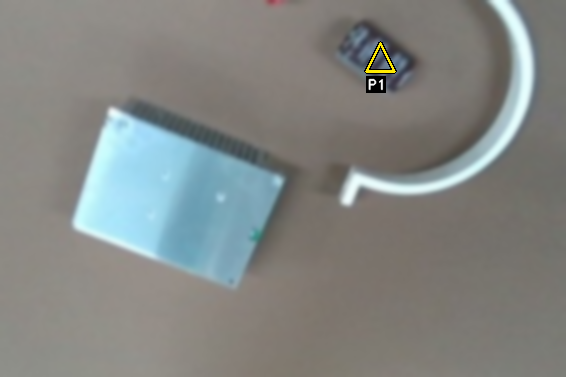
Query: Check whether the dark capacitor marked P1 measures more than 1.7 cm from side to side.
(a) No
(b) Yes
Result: b
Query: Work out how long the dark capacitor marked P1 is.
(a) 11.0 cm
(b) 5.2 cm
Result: b
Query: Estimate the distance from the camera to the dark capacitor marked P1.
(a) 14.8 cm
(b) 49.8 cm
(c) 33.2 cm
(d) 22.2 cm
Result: b
